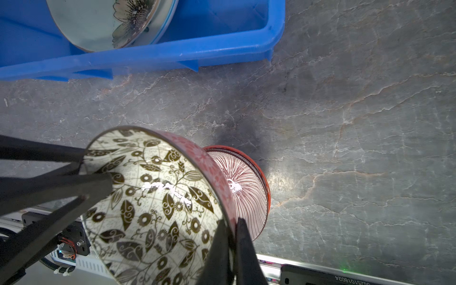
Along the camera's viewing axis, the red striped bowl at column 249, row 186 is 17.1 cm out.
